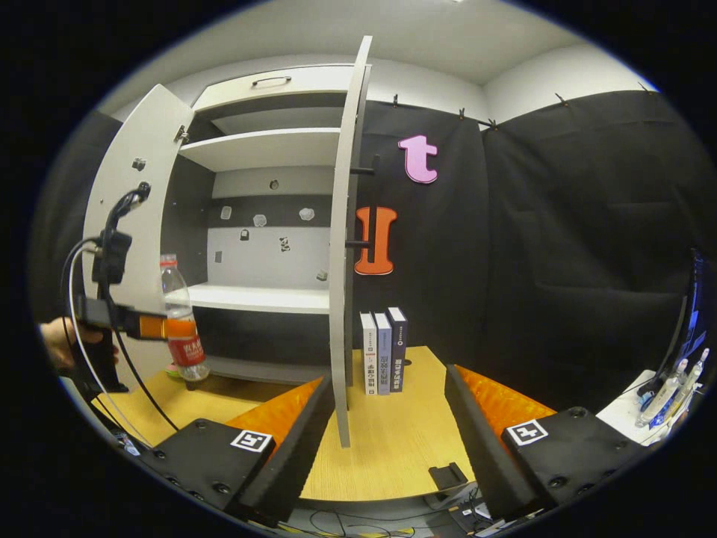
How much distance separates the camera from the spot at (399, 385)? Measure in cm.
59.1 centimeters
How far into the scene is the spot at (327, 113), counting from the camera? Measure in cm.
56.8 centimeters
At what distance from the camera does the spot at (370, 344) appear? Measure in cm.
56.1 centimeters
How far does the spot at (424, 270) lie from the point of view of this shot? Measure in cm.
91.7 centimeters
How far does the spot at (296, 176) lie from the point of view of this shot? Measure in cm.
67.0 centimeters
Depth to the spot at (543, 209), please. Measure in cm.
70.1 centimeters
